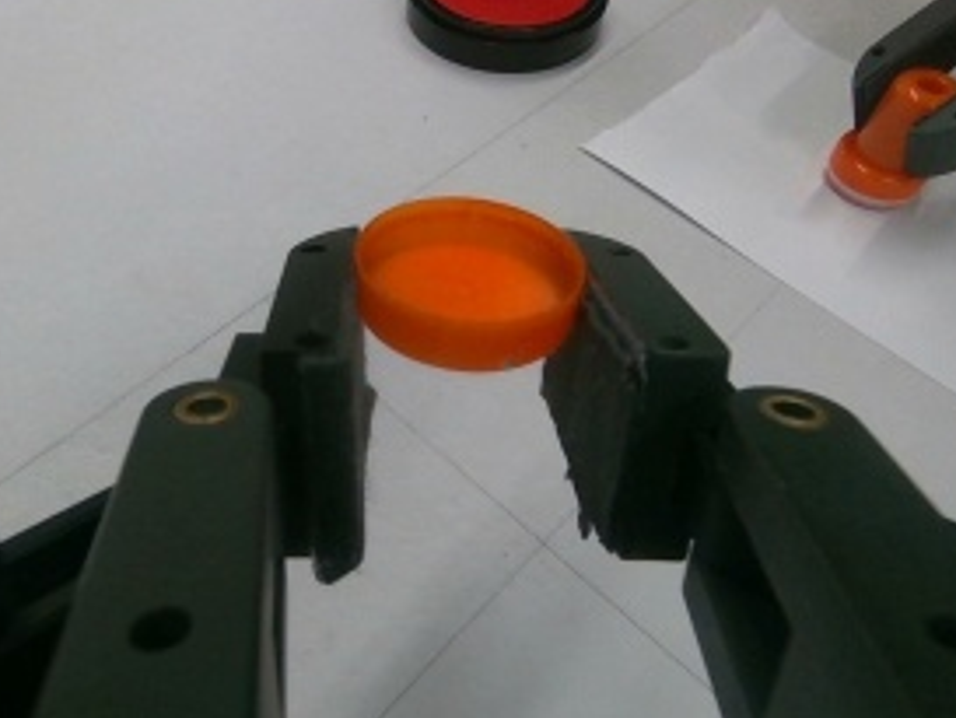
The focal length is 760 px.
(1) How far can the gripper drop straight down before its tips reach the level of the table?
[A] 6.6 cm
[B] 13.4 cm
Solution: A
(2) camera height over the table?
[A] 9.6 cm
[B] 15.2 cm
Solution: B
